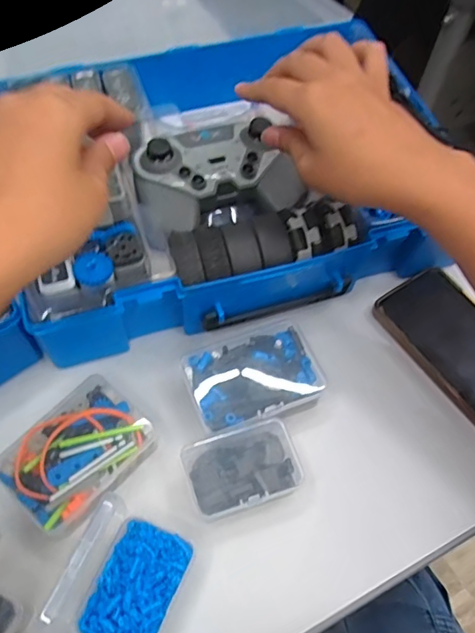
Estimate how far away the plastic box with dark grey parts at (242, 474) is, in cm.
35.2
